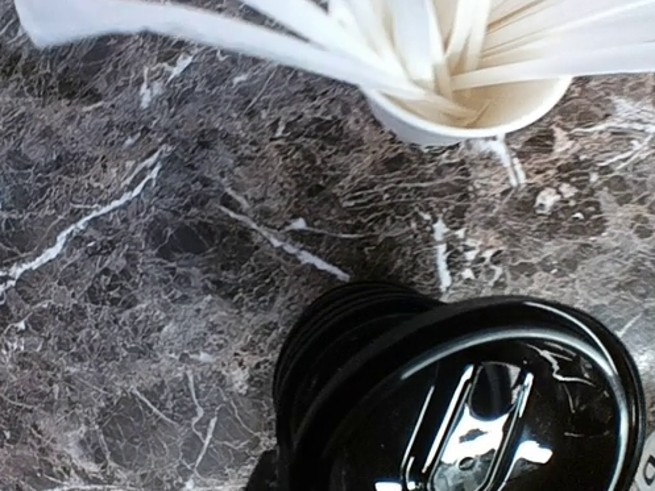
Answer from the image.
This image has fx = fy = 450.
Q1. Find the real distance, not the image one, between point 136,146 and point 171,45. [millimeters] Number only.
A1. 69

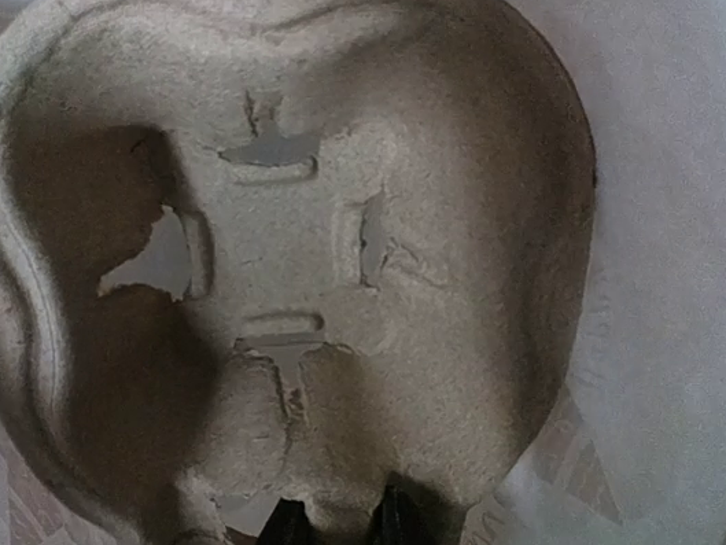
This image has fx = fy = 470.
Q2. Find the real distance, not the image one, between point 37,225 and point 21,279. [millimeters] Number only.
A2. 15

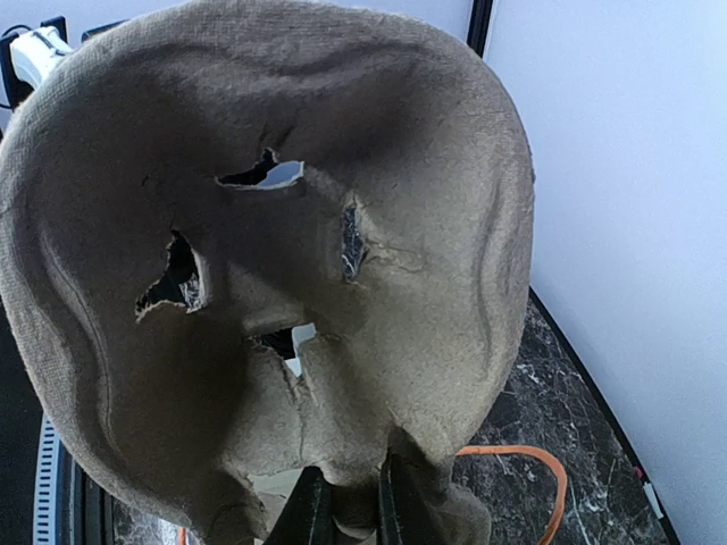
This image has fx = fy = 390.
Q3. Find the real distance, not the image one, between point 579,227 and point 653,377. [millimeters] Number only.
A3. 266

